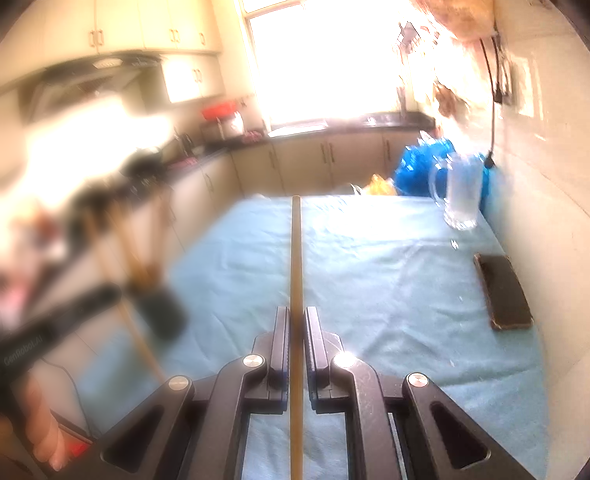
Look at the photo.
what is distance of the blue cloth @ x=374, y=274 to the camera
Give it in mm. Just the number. 367
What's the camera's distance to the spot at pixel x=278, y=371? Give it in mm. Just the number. 71
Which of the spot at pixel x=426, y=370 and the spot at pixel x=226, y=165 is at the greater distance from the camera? spot at pixel x=226, y=165
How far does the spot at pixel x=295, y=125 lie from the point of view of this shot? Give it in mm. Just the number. 1818
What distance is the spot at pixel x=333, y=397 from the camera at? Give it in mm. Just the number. 64
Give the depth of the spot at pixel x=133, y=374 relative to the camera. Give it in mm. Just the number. 260
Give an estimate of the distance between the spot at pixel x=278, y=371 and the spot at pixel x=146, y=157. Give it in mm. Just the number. 1458
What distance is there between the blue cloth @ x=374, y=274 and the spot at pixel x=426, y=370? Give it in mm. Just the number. 180
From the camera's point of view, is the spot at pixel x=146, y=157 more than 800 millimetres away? Yep.
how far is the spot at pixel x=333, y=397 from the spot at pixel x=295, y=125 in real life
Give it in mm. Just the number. 2018
